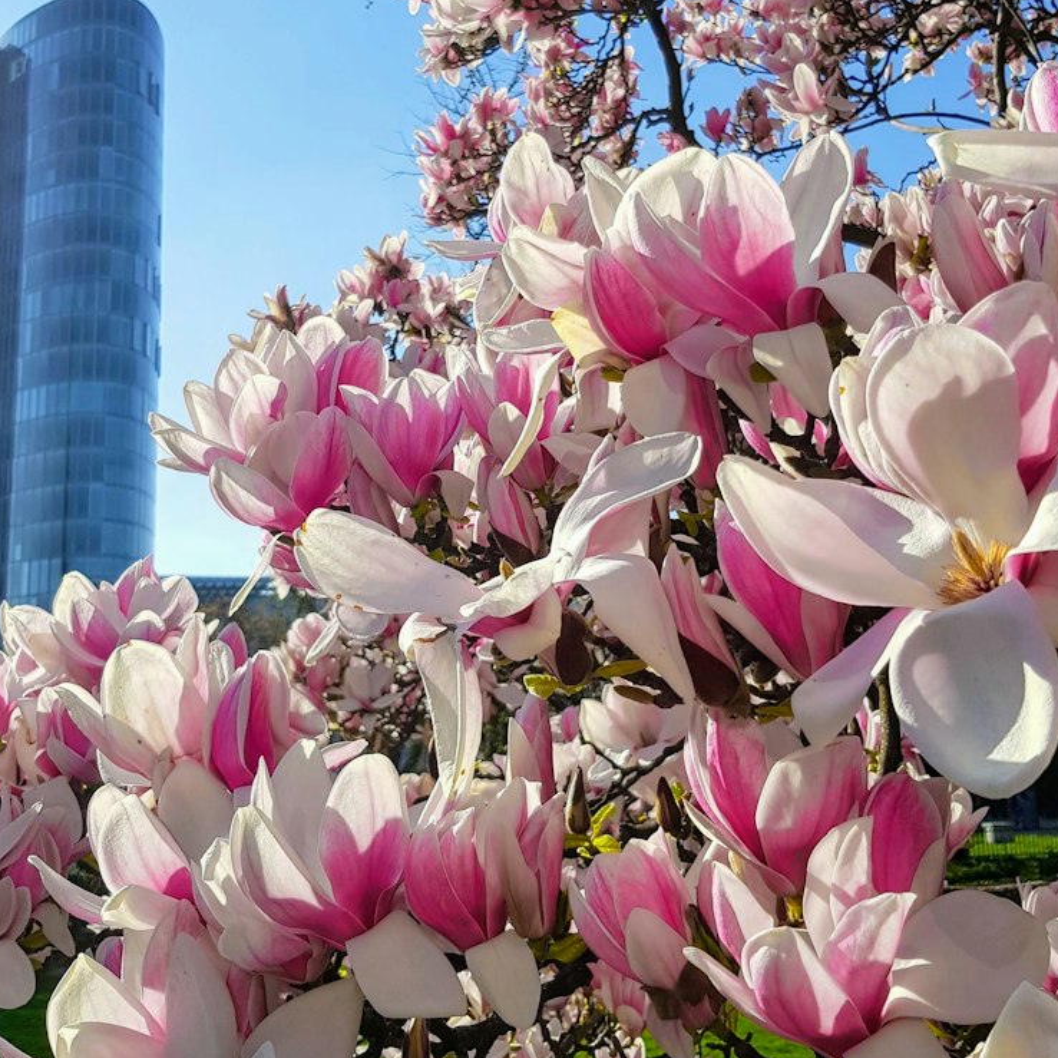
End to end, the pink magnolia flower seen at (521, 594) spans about 14.5 cm.
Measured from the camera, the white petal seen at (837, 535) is 50.9 cm away.
